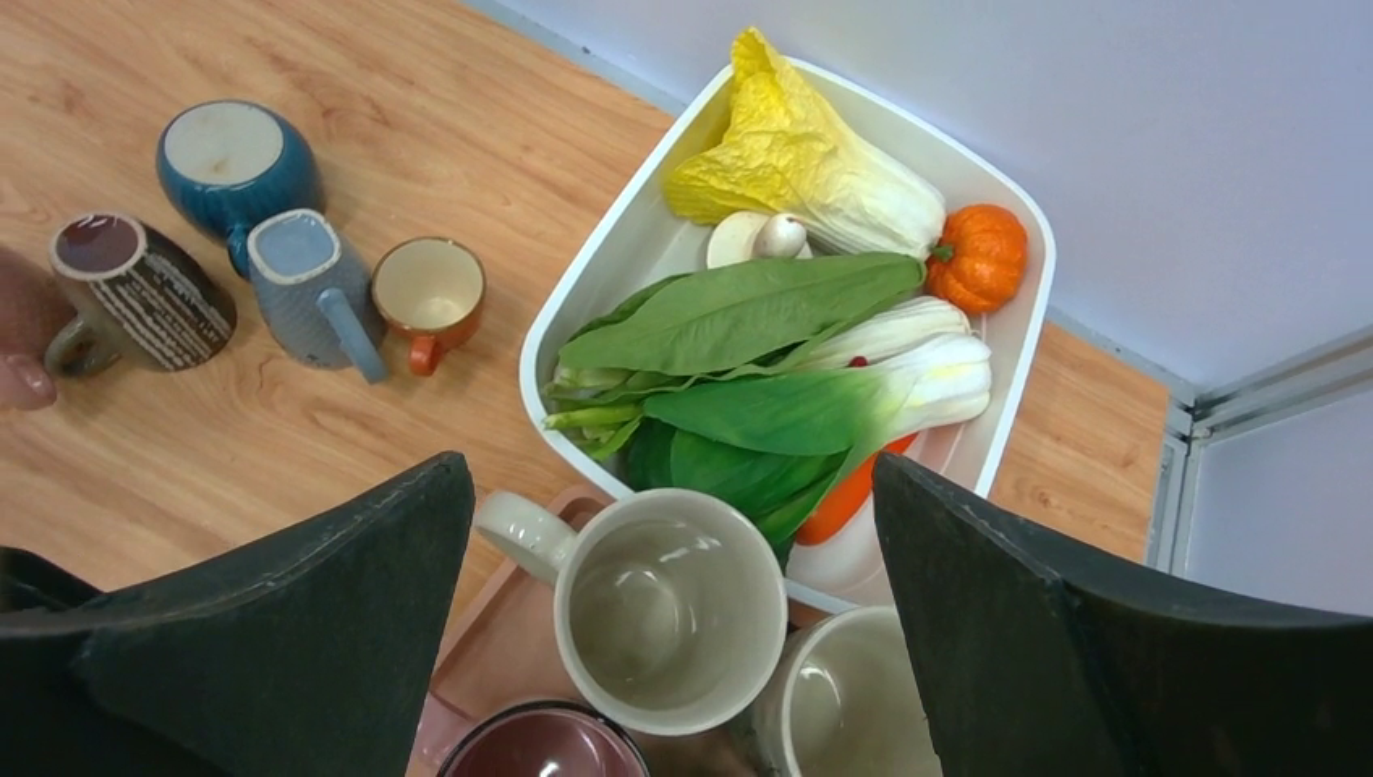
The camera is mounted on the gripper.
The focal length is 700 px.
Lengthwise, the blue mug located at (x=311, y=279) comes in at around 10 centimetres.
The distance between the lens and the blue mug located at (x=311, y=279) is 36 centimetres.
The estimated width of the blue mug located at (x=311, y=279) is 6 centimetres.
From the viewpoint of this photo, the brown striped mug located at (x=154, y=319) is 37 centimetres away.
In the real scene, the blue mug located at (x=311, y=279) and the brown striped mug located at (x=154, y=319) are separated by 9 centimetres, point to point.
